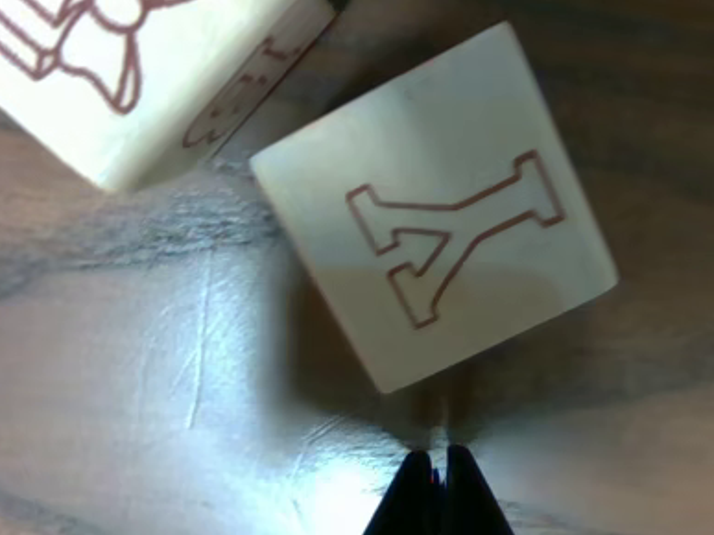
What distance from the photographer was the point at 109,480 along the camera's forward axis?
0.109m

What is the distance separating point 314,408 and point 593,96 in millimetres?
67

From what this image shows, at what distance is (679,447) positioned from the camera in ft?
0.323

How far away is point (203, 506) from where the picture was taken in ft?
0.359

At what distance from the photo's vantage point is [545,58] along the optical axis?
3.33 inches

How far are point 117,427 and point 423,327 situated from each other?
62mm

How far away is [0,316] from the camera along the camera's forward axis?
4.05 inches

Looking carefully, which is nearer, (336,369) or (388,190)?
(388,190)

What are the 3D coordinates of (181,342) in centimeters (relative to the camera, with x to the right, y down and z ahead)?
(-2.8, 1.2, 10.1)

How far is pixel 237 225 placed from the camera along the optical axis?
3.76 inches

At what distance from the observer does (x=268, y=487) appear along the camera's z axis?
10.7 cm

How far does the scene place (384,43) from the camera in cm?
8.6

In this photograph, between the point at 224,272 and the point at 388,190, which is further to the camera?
the point at 224,272

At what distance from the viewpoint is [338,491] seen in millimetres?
106

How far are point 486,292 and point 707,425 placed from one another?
5.7 centimetres

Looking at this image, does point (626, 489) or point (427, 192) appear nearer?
point (427, 192)

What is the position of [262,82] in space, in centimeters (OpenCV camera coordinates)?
(-1.1, -2.3, 7.7)

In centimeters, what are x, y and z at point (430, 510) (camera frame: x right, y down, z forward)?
(1.0, 3.3, 8.0)

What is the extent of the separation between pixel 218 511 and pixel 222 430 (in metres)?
0.017

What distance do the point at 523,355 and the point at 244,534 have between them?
60 mm

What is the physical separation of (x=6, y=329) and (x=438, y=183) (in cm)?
7.6
